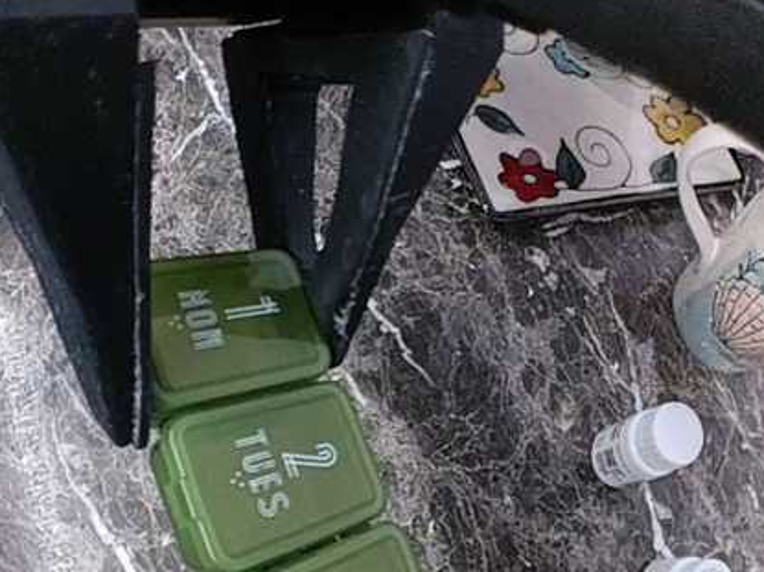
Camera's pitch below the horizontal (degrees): 64°
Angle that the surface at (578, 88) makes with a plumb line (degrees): 90°
